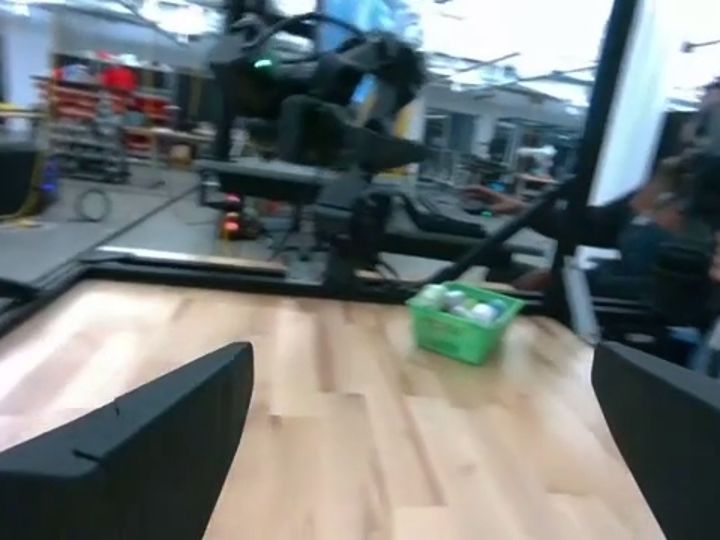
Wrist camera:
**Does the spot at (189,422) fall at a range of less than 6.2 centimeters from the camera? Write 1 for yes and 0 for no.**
0

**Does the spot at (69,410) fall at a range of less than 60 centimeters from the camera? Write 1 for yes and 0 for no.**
1

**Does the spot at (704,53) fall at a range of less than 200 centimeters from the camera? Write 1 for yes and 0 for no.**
0

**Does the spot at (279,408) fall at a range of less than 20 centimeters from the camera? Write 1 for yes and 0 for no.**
0

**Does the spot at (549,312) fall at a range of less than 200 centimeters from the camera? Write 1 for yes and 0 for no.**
1

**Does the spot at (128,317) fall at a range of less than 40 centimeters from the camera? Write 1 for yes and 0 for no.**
0

